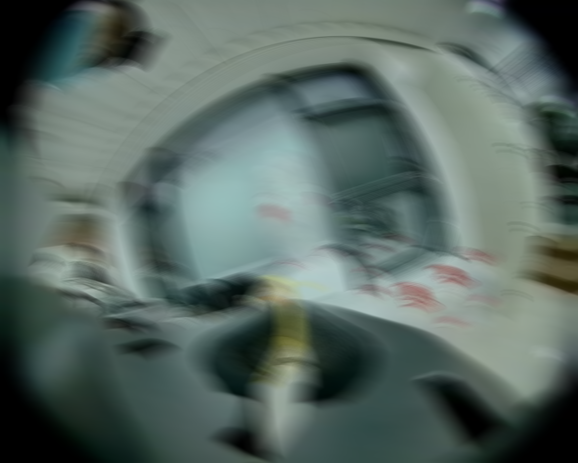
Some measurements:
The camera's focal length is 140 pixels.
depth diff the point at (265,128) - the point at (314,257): 65cm
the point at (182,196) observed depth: 137cm
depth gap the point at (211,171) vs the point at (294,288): 78cm
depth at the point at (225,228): 128cm
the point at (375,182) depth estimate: 104cm
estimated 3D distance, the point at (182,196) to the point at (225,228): 77cm
